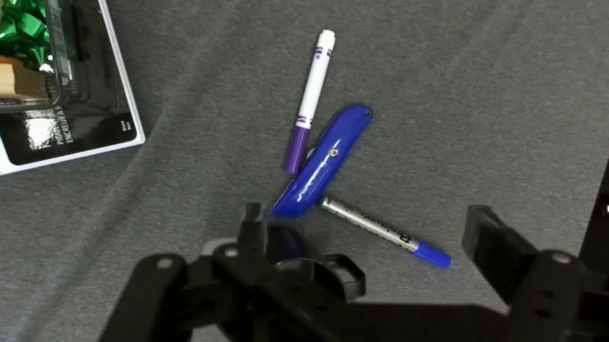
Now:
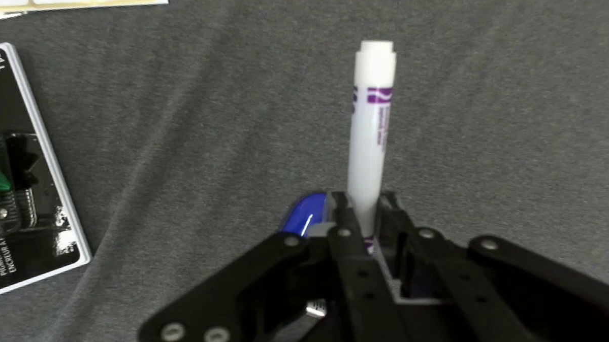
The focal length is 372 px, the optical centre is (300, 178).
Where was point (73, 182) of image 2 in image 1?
[128, 62]
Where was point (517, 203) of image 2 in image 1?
[526, 140]
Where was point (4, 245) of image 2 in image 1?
[61, 114]
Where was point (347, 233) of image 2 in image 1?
on the gripper
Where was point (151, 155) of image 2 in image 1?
[208, 45]
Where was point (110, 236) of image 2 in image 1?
[166, 120]
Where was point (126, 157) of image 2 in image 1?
[183, 43]
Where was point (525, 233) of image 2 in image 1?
[528, 167]
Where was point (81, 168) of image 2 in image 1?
[137, 48]
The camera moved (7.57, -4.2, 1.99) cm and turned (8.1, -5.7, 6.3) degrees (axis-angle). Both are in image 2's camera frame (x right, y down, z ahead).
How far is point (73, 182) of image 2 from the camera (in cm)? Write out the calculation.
Same point in image 1: (128, 62)
Lens distortion: small
With the camera's turn undone = (128, 62) rotated by (-8.1, 5.7, -6.3) degrees = (167, 137)
Parallax in x = 167 - 73 = 94 px
Pixels from centre = 167 - 300 = -133 px
Depth = (focal length × move right - pixels from centre × move ahead) / parallax = (372 × 7.57 - (-133) × 1.99) / 94 = (2816.04 - (-264.67)) / 94 = 3080.71 / 94 = 32.8 cm
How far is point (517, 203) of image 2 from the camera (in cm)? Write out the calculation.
Same point in image 1: (526, 140)
Lens distortion: small
With the camera's turn undone = (526, 140) rotated by (-8.1, 5.7, -6.3) degrees = (574, 164)
Parallax in x = 574 - 517 = 57 px
Pixels from centre = 574 - 300 = 274 px
Depth = (focal length × move right - pixels from centre × move ahead) / parallax = (372 × 7.57 - 274 × 1.99) / 57 = (2816.04 - 545.26) / 57 = 2270.78 / 57 = 39.8 cm
